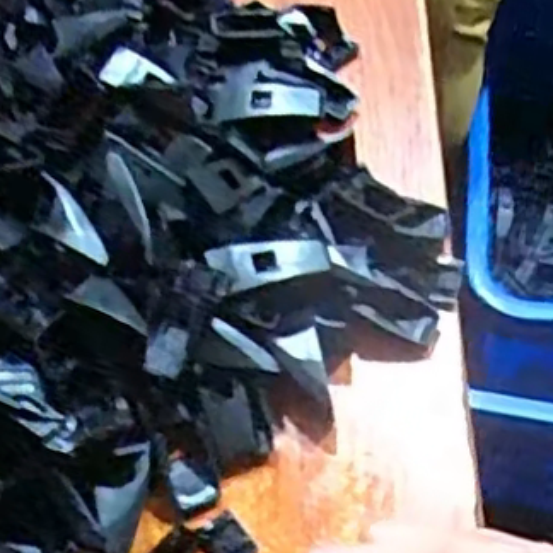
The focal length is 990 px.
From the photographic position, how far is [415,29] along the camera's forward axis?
44.2 cm

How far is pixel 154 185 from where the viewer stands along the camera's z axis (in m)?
0.342

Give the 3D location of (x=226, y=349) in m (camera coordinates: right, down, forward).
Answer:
(-0.016, 0.024, 0.329)

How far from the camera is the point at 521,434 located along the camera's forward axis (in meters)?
0.654

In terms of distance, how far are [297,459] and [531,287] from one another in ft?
1.594

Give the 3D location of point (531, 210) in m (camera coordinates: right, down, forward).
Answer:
(0.221, -0.057, 0.851)

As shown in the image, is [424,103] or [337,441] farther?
[424,103]

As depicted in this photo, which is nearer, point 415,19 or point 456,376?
point 456,376

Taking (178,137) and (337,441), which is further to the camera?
(178,137)

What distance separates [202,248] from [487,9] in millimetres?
462

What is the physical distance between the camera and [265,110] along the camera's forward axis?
38.5 cm

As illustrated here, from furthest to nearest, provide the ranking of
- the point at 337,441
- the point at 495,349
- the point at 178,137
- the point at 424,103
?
the point at 495,349, the point at 424,103, the point at 178,137, the point at 337,441

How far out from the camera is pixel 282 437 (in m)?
0.334

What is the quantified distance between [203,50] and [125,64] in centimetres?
4.6

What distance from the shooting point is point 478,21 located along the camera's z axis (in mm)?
725

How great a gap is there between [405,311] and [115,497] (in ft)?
0.383

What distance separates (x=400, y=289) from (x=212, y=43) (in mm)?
143

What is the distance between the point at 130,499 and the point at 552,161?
0.653m

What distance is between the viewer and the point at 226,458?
1.077 feet

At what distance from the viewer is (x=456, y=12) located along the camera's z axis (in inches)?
27.81

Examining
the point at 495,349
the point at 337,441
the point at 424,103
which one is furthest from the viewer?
the point at 495,349

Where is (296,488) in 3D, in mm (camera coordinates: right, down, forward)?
(7, 70, 323)

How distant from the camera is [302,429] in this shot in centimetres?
33.5
